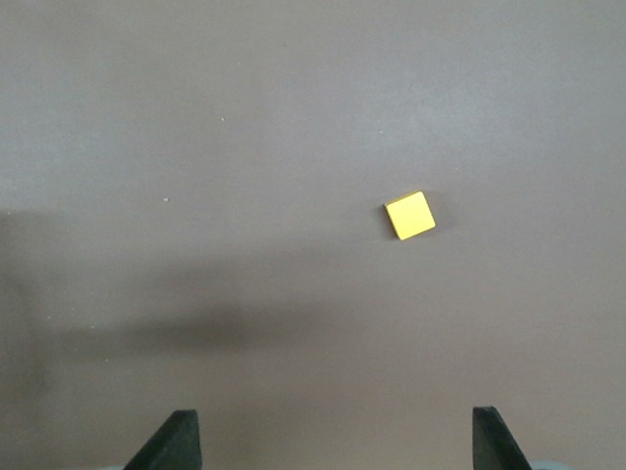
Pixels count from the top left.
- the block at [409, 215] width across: 0.06 m
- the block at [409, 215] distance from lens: 0.62 m
